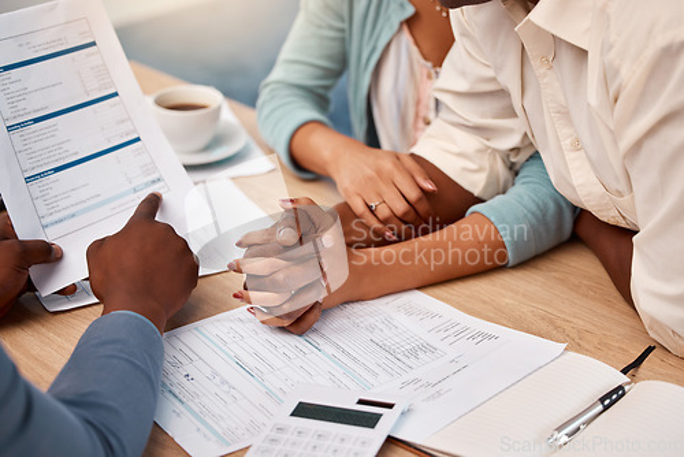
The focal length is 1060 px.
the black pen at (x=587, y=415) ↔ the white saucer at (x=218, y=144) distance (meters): 0.75
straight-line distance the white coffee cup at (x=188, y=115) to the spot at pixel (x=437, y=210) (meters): 0.38
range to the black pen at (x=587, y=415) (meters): 1.07
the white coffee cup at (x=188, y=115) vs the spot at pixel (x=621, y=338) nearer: spot at pixel (x=621, y=338)
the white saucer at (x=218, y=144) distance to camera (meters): 1.59
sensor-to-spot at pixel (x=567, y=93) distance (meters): 1.24
